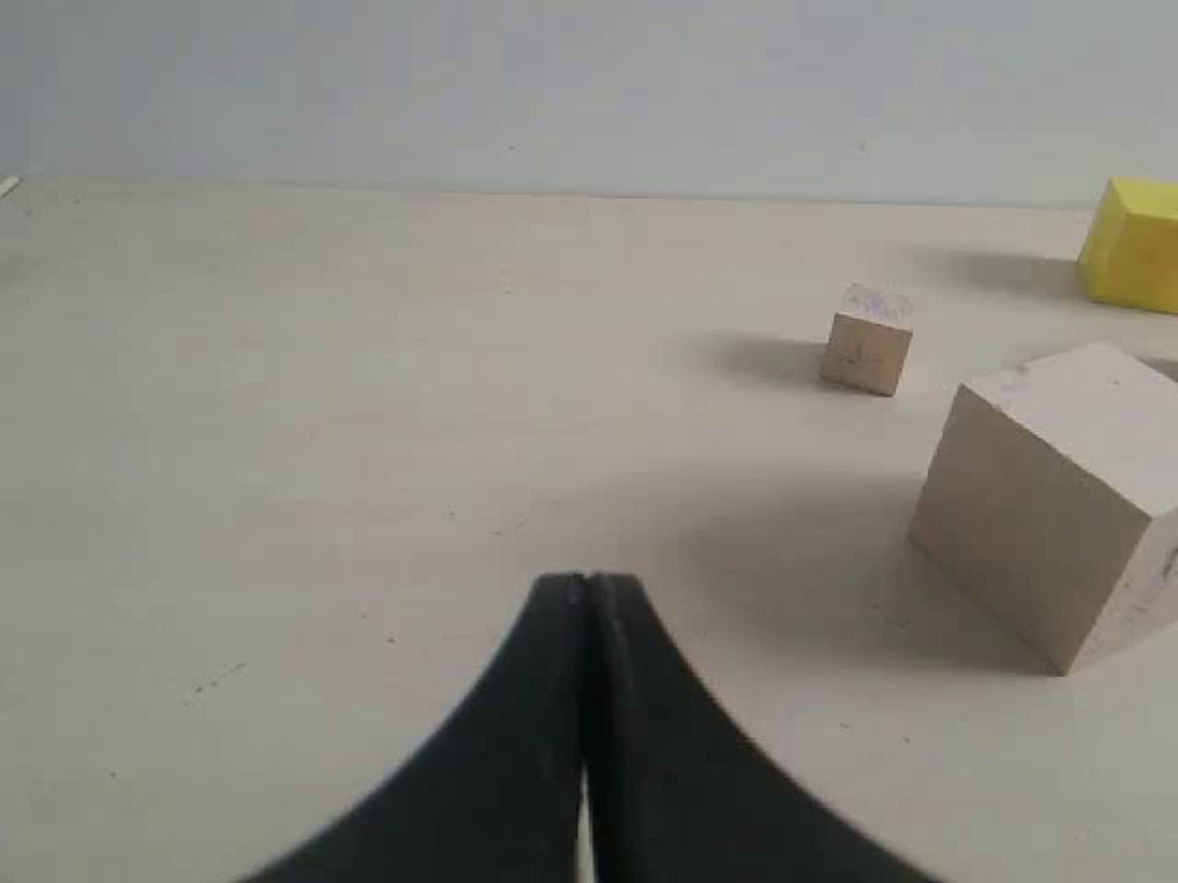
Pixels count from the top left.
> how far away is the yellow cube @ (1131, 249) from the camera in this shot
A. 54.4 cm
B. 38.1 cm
A
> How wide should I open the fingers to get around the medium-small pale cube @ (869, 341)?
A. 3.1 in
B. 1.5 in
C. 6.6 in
B
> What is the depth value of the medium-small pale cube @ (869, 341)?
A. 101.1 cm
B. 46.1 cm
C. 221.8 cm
B
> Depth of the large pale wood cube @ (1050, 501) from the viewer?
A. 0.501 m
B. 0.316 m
B
